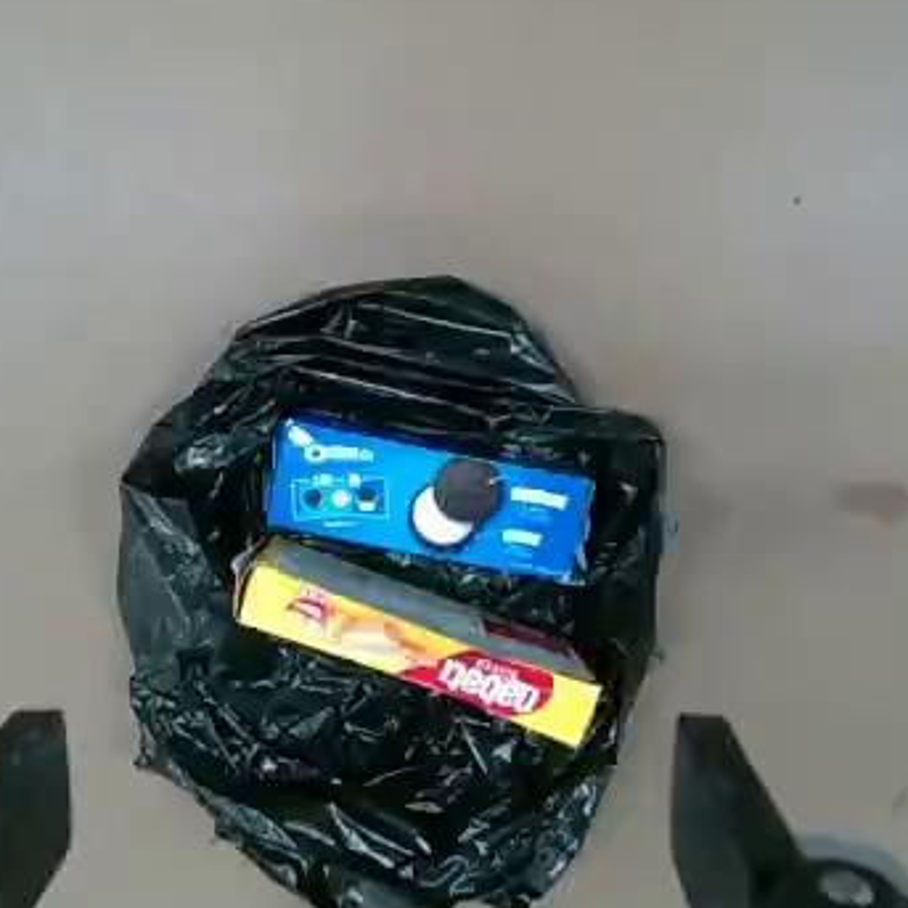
In reality, the black bag at (387, 800) is 332mm wide.
From where the picture was taken, the black bag at (387, 800) is about 636mm away.
